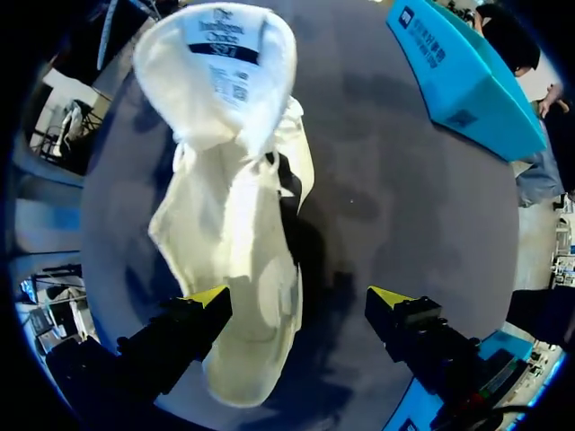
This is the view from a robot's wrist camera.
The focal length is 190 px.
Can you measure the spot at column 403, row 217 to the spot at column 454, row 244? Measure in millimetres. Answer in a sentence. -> The straight-line distance between the spot at column 403, row 217 and the spot at column 454, row 244 is 101 millimetres.
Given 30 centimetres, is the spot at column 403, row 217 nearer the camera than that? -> Yes
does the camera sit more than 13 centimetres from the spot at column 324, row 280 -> Yes
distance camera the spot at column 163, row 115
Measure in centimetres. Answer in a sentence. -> The range from the camera to the spot at column 163, row 115 is 6.4 centimetres.
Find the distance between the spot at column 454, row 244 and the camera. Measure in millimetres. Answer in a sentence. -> The range from the camera to the spot at column 454, row 244 is 199 millimetres.
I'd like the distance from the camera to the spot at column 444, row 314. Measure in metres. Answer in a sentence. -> From the lens, the spot at column 444, row 314 is about 0.192 metres away.
